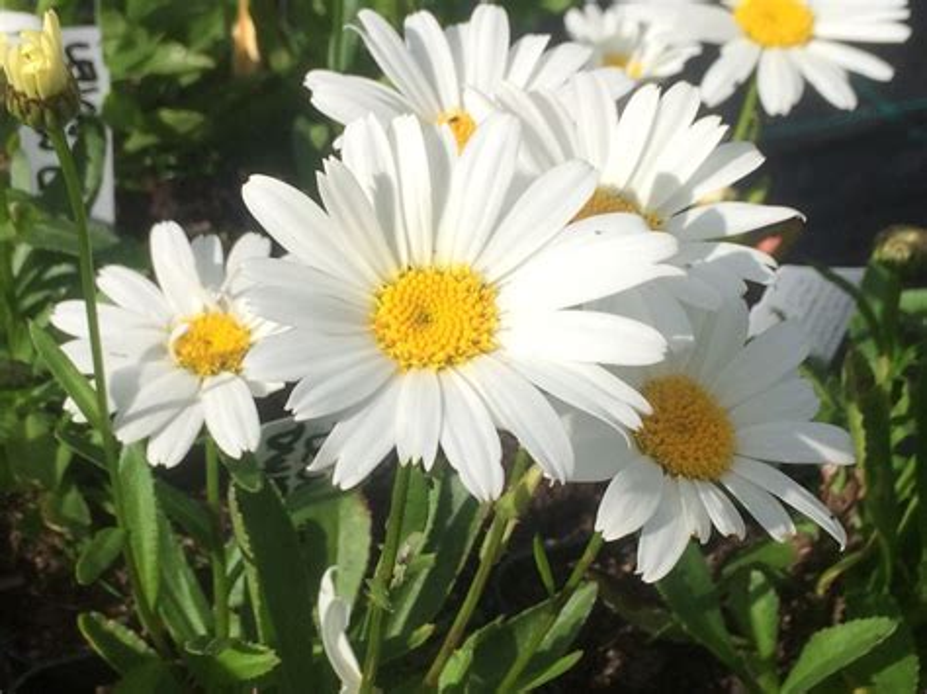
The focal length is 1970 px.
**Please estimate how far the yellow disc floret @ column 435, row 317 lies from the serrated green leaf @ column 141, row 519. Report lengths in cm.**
9.6 cm

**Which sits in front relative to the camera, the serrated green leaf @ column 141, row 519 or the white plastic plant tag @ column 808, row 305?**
the serrated green leaf

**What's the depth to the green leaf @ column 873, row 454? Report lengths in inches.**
18.2 in

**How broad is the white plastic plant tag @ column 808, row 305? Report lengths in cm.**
2.4 cm

